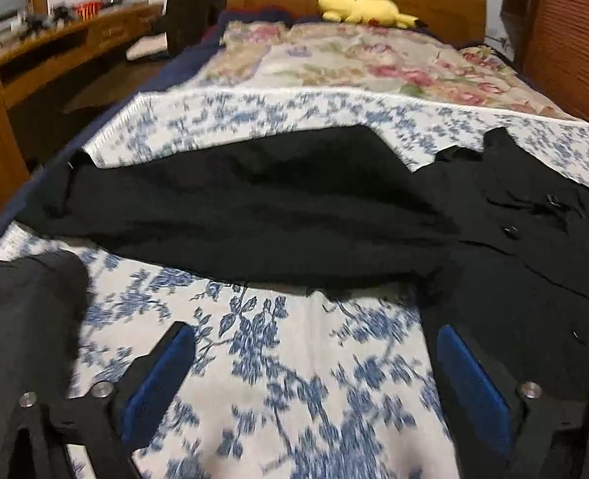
Is pixel (447, 154) at a shallower depth than the bed near (304, 405)?
a: Yes
b: No
b
What's the depth of pixel (343, 71) in this frame?
a: 0.68 m
b: 0.45 m
a
Tell me which of pixel (244, 424) and pixel (220, 307) is more distant from the lens.
a: pixel (244, 424)
b: pixel (220, 307)
b
Using depth, how far is pixel (255, 260) from the bed near (304, 405)?
a: 0.03 m
b: 0.05 m
c: 0.11 m
d: 0.01 m
c
Depth-wise, how much farther is pixel (71, 356) than pixel (297, 473)?
a: 0.04 m
b: 0.07 m
a
Pixel (255, 260) is how far from the camera?
a: 0.88 m
b: 0.23 m
c: 0.45 m
b
What's the spatial distance between pixel (244, 424) and pixel (297, 473)?
a: 0.08 m
b: 0.34 m
c: 0.04 m
d: 0.17 m
c
